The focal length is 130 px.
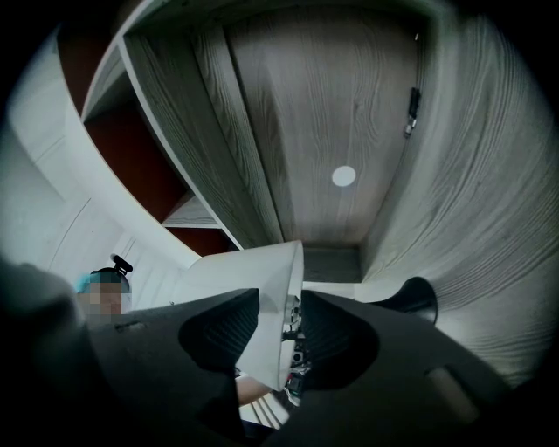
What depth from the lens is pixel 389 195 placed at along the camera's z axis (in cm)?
24.4

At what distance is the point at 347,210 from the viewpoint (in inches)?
12.68

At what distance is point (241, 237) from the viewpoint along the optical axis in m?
0.283

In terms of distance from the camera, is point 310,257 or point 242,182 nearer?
point 242,182

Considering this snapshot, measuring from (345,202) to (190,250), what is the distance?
47.3cm

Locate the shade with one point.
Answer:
(254, 271)

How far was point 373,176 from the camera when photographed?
0.763 ft

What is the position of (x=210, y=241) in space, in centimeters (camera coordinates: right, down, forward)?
(-26.7, 7.2, 46.6)

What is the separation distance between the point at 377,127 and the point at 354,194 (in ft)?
0.491

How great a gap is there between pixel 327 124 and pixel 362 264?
41.6 cm

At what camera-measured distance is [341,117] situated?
16.4 cm

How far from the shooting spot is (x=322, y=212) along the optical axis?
344mm

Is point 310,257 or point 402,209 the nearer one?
point 402,209

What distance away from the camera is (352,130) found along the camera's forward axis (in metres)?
0.176

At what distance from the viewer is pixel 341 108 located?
15.4 centimetres

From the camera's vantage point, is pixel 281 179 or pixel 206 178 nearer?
pixel 206 178

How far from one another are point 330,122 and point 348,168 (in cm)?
9.5

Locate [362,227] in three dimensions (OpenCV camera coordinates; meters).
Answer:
(0.244, 0.014, 0.360)
